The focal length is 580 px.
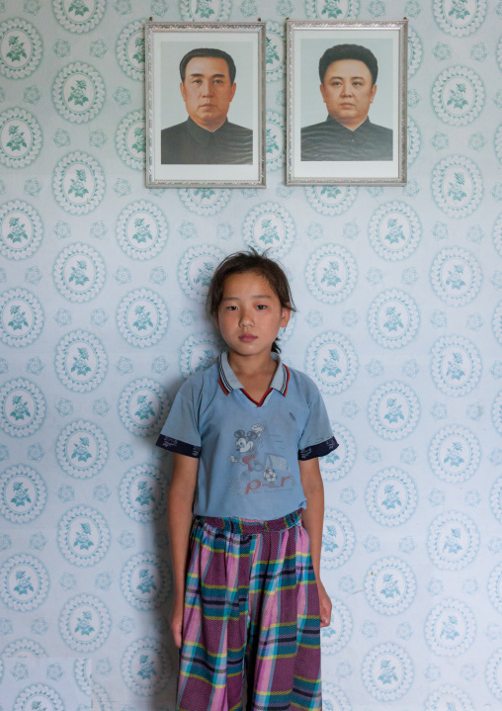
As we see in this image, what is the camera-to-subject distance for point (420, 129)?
123 centimetres

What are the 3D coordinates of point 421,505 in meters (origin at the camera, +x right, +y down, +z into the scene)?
(0.37, 0.32, 1.25)

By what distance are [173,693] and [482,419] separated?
89 centimetres

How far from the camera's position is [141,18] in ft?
3.94

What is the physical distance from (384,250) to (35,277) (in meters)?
0.75

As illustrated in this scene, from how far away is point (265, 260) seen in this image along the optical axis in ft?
3.71

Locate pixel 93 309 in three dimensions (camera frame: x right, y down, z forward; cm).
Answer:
(-34, -10, 124)

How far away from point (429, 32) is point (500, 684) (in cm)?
140

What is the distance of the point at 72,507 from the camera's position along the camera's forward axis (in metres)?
1.25

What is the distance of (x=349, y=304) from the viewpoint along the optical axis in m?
1.24

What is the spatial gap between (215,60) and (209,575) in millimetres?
1009

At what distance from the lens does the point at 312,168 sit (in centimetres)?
121

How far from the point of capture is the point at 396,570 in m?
1.25

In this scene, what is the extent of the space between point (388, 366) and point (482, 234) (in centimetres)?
34

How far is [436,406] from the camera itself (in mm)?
1254

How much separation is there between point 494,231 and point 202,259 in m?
0.63

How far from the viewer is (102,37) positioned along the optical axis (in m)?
1.21

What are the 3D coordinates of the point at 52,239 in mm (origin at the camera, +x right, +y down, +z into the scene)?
(-421, -245, 1236)
